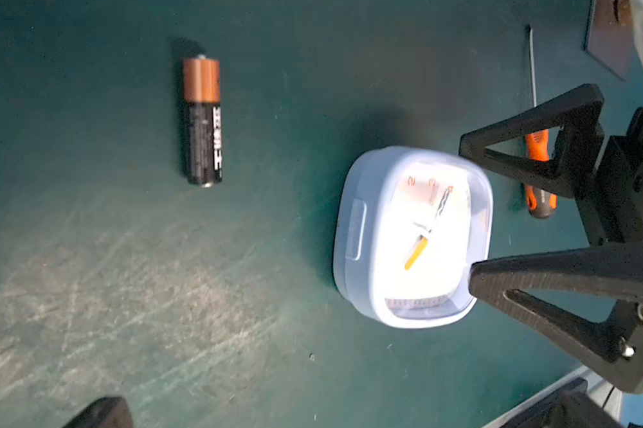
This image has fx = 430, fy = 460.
Relative to my fingertips, how far to the side is the battery at [201, 69]?
A) right 58 millimetres
B) left 58 millimetres
B)
vertical distance from gripper axis to the battery at [201, 69] (tool frame)?
A) down 38 millimetres
B) up 38 millimetres
B)
depth of the battery at [201, 69]
A) 174 millimetres
B) 80 millimetres
A)
